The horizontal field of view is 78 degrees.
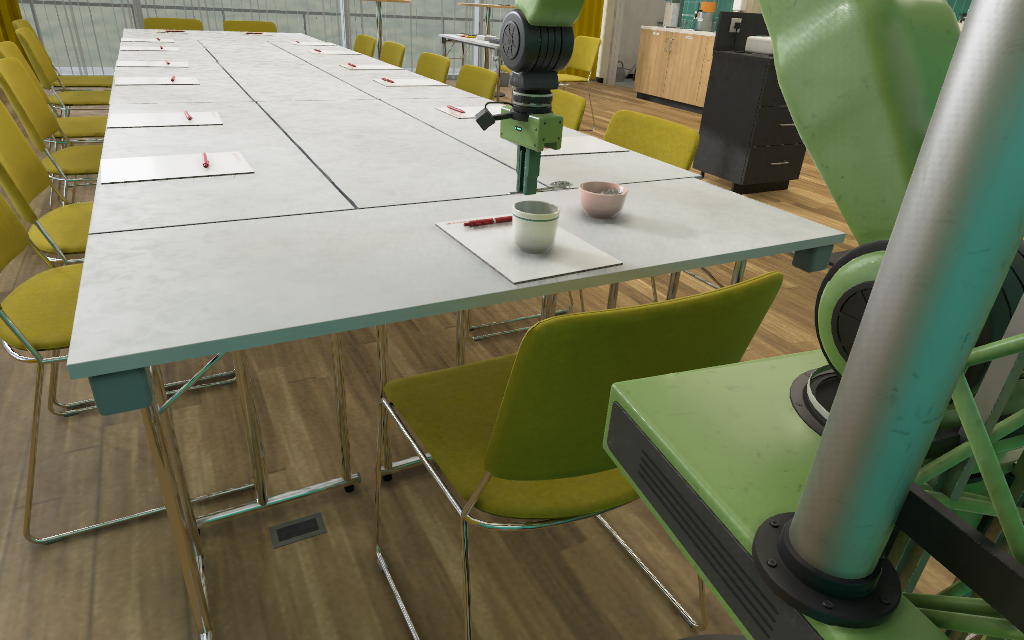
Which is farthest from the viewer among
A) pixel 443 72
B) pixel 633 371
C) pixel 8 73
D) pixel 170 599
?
pixel 443 72

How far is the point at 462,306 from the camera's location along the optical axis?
0.914 metres

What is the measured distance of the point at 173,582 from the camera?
4.383 feet

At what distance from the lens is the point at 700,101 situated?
742.3cm

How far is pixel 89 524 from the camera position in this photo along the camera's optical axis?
1463 mm

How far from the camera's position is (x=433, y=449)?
1.048 m

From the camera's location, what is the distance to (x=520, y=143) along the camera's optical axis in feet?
3.343

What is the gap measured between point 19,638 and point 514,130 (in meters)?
1.325

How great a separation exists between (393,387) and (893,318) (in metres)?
0.991

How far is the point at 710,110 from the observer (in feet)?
14.340

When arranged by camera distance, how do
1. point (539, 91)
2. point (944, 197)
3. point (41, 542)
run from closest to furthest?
point (944, 197), point (539, 91), point (41, 542)

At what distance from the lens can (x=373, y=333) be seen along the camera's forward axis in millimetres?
2342

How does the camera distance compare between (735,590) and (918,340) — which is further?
(735,590)

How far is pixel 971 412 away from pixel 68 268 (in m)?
1.856

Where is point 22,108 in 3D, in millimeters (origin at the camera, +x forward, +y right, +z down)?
(2232, -1726, -746)

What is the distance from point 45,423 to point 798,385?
1981mm

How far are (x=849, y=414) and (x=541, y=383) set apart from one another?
0.438 metres

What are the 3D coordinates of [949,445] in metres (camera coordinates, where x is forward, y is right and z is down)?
(0.450, 0.311, 0.089)

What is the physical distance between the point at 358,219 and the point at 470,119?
112.8 cm

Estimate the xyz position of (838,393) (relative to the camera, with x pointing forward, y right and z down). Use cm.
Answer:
(36.4, 18.8, 4.2)

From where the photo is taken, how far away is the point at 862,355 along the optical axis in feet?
1.118

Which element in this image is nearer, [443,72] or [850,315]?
[850,315]

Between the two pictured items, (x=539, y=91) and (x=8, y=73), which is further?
(x=8, y=73)
